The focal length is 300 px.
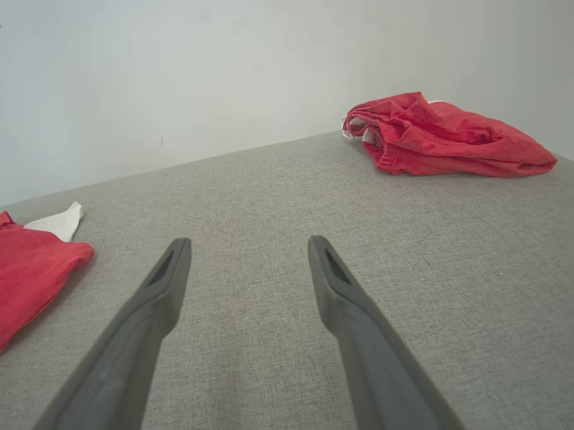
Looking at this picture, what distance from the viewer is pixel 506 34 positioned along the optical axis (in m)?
0.57

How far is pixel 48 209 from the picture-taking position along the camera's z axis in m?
0.34

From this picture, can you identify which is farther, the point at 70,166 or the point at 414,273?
the point at 70,166

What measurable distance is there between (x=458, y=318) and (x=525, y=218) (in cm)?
12.0

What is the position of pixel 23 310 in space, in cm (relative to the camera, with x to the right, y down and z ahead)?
(-18.2, 6.5, 17.7)

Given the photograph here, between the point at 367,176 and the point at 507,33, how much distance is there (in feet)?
1.64

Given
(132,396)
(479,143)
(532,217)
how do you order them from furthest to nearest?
(479,143), (532,217), (132,396)

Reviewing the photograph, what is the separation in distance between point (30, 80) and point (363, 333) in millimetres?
667

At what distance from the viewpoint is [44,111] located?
497mm

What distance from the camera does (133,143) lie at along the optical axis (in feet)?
1.81

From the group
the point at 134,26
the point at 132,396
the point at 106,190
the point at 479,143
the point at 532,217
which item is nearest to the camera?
the point at 132,396

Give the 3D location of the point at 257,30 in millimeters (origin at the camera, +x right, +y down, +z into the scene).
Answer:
(-51, -309, 503)

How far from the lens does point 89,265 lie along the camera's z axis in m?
0.23

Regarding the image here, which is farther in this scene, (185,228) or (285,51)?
(285,51)

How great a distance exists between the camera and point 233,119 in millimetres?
564

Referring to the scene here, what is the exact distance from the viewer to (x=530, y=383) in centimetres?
13.8

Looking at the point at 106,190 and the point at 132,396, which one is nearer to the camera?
the point at 132,396

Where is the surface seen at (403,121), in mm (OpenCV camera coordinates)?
(102, -82, 274)

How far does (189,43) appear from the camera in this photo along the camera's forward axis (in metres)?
0.49

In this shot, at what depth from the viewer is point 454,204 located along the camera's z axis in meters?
0.26

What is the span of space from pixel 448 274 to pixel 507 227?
0.237 feet

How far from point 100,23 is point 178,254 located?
55.1 cm

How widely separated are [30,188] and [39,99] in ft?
0.62
